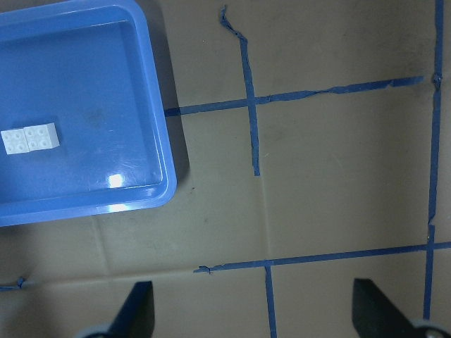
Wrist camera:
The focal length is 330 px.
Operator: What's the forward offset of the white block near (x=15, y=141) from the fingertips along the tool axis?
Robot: Looks like 11.0 in.
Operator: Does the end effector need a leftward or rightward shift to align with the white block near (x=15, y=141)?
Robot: Left!
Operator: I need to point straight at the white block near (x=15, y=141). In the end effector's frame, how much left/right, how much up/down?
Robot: Go 11.5 in left and 2.5 in up.
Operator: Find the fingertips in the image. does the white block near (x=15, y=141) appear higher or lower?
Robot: In the image, the white block near (x=15, y=141) appears higher than the fingertips.
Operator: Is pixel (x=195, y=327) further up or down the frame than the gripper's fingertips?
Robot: Pixel (x=195, y=327) is further down in the frame.
